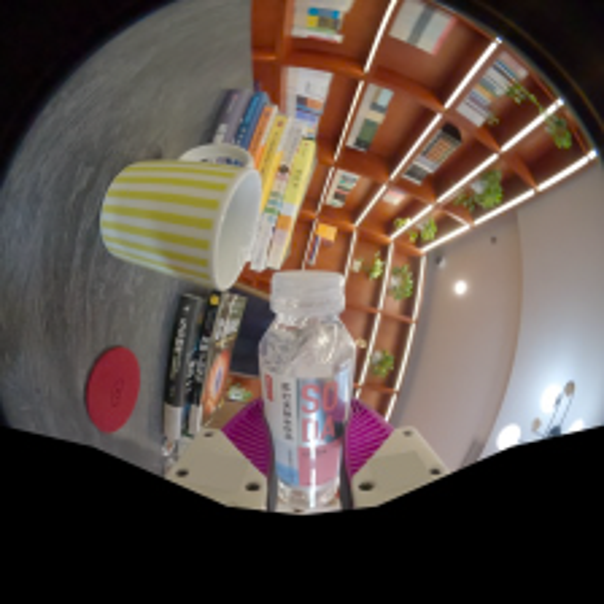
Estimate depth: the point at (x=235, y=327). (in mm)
437 mm

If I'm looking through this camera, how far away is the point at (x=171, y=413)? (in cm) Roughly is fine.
26 cm

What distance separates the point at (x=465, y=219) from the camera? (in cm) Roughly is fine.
154 cm

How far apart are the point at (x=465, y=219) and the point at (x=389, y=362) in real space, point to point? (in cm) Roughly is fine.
157 cm

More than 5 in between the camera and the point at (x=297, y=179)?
yes

